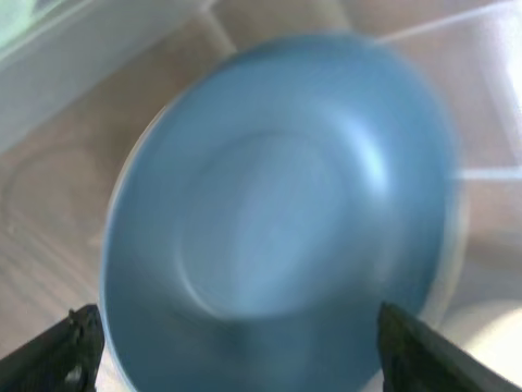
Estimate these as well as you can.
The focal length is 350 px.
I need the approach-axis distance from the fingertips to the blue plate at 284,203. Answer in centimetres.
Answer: 11.9 cm.
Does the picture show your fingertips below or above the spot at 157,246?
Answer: Below.
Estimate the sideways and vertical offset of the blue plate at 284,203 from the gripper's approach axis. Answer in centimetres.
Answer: 3.1 cm right, 2.2 cm down.
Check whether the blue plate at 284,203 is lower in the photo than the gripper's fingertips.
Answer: No.
